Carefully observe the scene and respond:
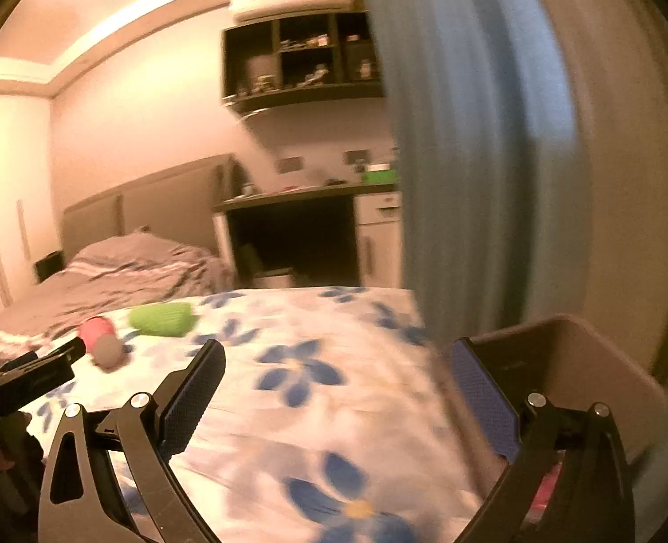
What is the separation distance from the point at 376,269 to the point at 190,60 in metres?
2.004

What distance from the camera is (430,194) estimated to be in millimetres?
872

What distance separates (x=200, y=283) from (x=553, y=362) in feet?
4.192

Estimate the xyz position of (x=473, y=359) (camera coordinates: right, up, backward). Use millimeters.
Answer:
(49, -31, -84)

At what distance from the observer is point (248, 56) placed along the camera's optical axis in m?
1.338

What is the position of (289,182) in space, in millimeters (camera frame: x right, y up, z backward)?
(-295, 590, -1748)

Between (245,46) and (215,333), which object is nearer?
(215,333)

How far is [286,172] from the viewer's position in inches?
67.85

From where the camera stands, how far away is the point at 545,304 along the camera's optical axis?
452 mm

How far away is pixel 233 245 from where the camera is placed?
1.368 m

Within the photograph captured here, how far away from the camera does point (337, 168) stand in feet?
5.695

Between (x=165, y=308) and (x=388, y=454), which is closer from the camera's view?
(x=388, y=454)

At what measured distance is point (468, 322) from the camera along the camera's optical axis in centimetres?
70.8

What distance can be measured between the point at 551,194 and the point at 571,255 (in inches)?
4.80

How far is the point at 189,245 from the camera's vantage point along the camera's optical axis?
149.9cm

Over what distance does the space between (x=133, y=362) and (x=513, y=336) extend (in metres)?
0.484

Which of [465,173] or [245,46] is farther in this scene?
[245,46]
